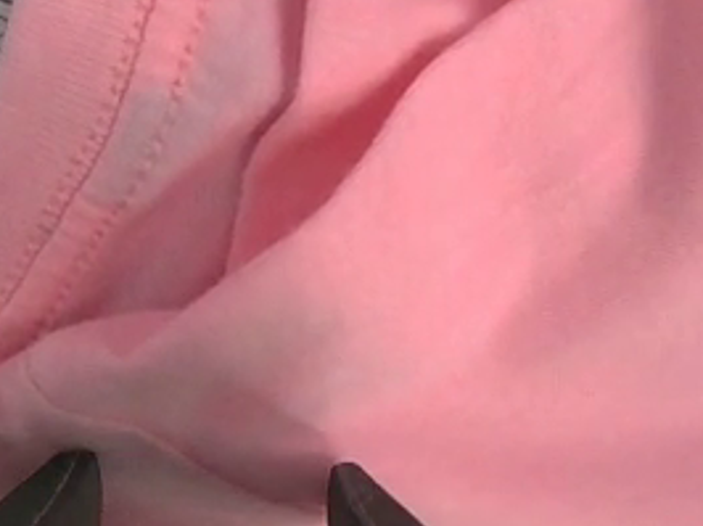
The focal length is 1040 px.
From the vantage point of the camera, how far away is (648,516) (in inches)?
7.41

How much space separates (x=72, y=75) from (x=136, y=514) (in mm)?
66

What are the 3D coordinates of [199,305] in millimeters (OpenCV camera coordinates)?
(-20, 6, 137)

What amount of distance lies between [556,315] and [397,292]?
0.029 m

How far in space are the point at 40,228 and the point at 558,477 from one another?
9.7 cm

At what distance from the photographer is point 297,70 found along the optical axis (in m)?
0.136

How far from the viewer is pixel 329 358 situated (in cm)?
14.7

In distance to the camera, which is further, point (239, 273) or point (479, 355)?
point (479, 355)

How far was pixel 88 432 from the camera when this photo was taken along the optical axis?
13.9 cm

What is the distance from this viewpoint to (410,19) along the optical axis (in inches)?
5.42

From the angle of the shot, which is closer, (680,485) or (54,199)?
(54,199)

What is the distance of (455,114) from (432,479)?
0.060m

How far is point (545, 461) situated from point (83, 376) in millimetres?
81

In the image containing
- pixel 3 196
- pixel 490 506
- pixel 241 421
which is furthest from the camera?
pixel 490 506

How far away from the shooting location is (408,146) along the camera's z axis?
139 mm

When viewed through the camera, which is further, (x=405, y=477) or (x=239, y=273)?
(x=405, y=477)

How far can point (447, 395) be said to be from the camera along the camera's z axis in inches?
6.35

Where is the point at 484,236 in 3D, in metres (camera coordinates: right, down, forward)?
(0.019, -0.003, 0.154)

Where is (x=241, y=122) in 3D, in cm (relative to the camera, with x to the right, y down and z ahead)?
(-1.4, -1.8, 13.5)

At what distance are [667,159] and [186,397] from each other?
0.254 feet

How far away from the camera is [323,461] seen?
0.157 m

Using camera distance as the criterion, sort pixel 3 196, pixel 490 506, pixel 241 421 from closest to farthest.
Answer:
1. pixel 3 196
2. pixel 241 421
3. pixel 490 506

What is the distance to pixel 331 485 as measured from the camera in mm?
132
